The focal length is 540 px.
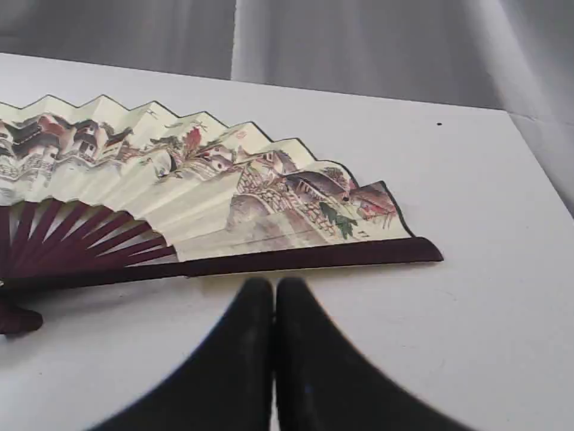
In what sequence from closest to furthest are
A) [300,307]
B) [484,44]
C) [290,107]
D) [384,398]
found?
[384,398] → [300,307] → [290,107] → [484,44]

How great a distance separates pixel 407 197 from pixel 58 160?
318 mm

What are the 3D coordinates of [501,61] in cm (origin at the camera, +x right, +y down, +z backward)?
(37.5, -27.0, -94.8)

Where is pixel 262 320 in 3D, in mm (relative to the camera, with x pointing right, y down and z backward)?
(-4, 18, -94)

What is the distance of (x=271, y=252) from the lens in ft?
1.32

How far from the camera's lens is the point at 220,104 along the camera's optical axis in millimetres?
615

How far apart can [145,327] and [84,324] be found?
0.126ft

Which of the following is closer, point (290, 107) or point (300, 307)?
point (300, 307)

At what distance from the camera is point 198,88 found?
646mm

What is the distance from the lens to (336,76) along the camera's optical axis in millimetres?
1014

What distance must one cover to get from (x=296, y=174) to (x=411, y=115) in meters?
0.21

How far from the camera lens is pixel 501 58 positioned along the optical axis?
0.95 metres

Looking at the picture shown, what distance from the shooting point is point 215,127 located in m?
0.56

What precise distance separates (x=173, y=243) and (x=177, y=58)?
0.72 meters

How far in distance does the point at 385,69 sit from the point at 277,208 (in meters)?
0.63

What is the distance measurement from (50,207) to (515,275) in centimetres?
36.5

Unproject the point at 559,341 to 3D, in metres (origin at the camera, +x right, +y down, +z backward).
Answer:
(0.182, 0.083, -0.373)

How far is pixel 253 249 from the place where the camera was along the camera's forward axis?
40.3 cm

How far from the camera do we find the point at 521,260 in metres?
0.44

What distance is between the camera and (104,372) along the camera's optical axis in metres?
0.32

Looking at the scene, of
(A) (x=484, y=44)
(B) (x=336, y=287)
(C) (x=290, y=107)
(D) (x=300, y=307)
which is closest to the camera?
(D) (x=300, y=307)

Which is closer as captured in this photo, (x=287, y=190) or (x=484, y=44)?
(x=287, y=190)

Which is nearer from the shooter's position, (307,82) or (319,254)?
(319,254)
